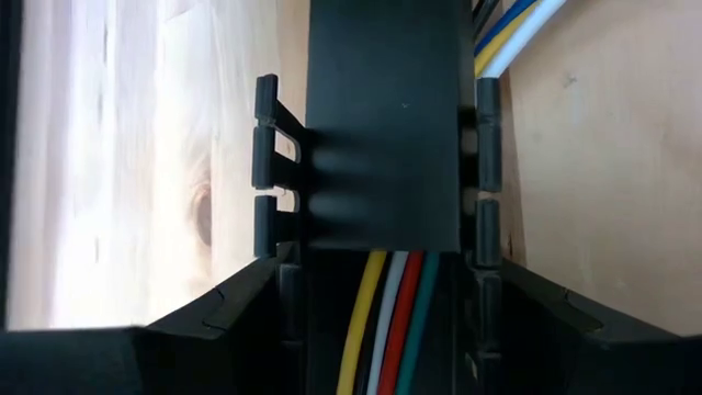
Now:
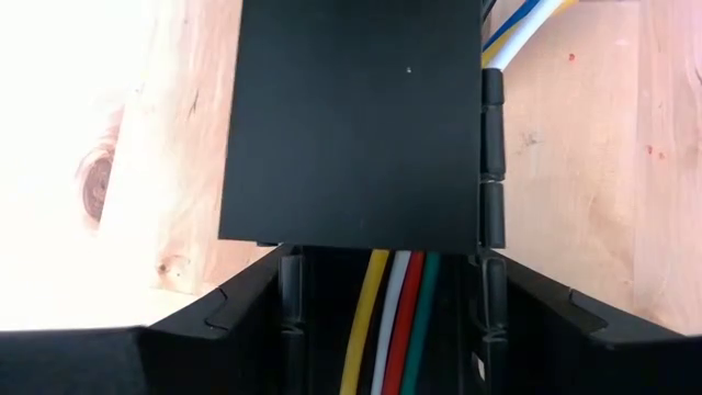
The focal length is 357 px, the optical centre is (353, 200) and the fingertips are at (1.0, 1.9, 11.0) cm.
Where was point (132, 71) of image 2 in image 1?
[210, 124]
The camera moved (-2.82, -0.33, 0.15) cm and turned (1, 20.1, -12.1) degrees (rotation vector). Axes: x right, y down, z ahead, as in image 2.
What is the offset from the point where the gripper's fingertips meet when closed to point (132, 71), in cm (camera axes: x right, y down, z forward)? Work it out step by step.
Match in image 1: (210, 124)
Lens distortion: small
With the camera's turn undone = (210, 124) rotated by (-1, -20.1, 12.1) degrees = (61, 64)
Shift in x = 61 − 132 = -71 px
Pixels from centre = 61 − 353 = -292 px
Depth = (focal length × move right − pixels from centre × move ahead) / shift = (357 × (-2.82) − (-292) × 0.15) / (-71) = (-1006.74 − (-43.8)) / (-71) = -962.94 / (-71) = 13.6 cm
Right of the camera ≈ -8.6 cm
Down from the camera ≈ -5.0 cm
From the fingertips = (right, down, depth) − fingertips = (-8.6, -5.0, 13.6) − (1.0, 1.9, 11.0) = (-9.6, -6.9, 2.6) cm
Is that point where the fingertips would close? no
